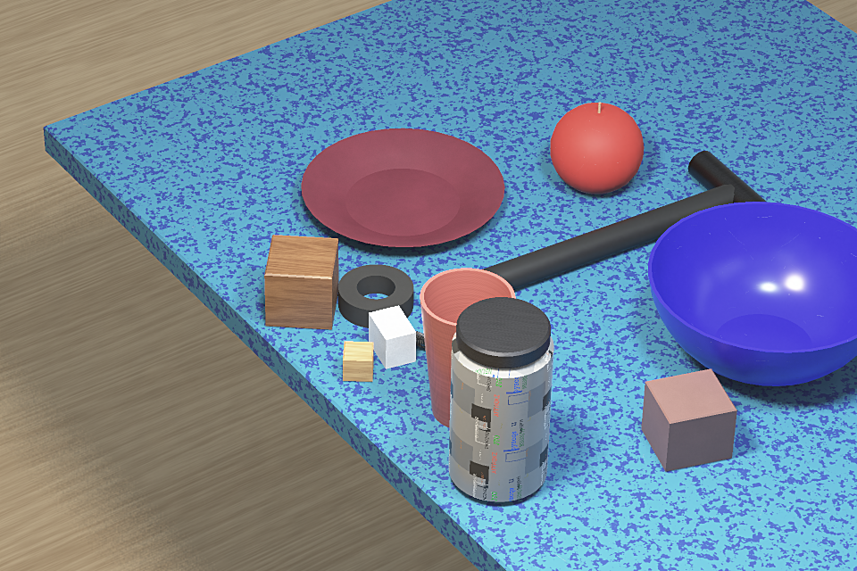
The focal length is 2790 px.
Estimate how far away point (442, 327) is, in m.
2.127
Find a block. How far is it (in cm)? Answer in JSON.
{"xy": [688, 419], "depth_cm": 213.4}
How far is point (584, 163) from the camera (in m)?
2.404
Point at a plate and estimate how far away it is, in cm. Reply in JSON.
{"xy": [403, 187], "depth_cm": 244.6}
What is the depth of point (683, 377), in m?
2.172
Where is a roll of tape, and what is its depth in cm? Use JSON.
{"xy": [373, 284], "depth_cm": 232.7}
